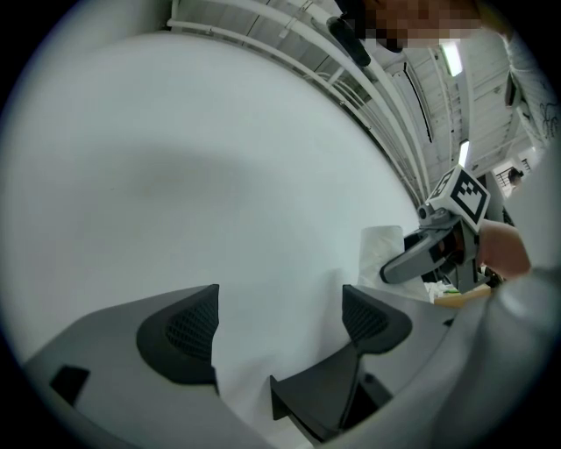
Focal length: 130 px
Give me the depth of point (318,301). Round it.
0.16 meters
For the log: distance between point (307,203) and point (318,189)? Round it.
0.05 meters
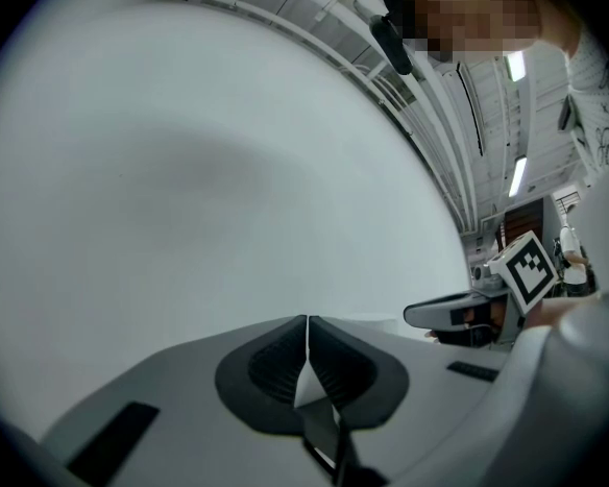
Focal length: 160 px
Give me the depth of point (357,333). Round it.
0.08 meters
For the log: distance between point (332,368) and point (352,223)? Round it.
0.20 meters
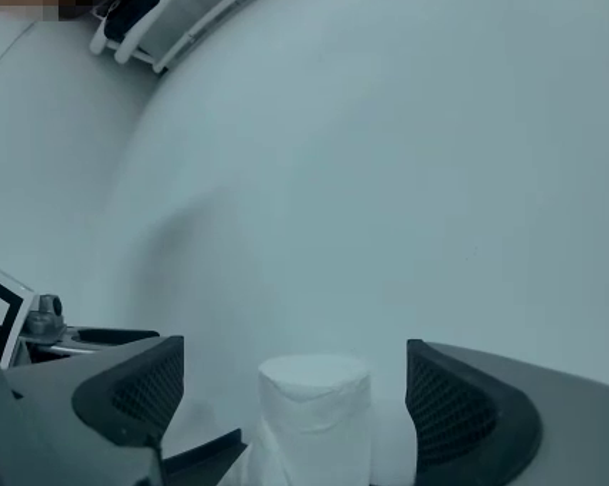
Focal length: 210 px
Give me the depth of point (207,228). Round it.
0.27 meters
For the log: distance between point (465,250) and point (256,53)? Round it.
0.53 meters
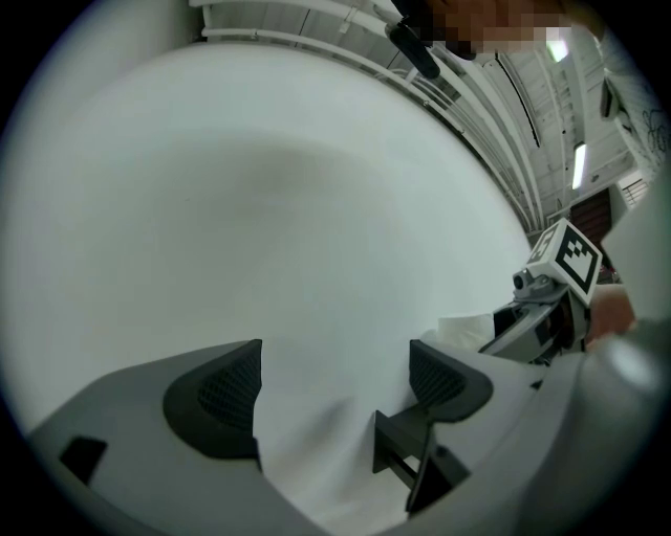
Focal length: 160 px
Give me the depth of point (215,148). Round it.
0.13 meters
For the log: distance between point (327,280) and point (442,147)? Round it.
0.72 meters
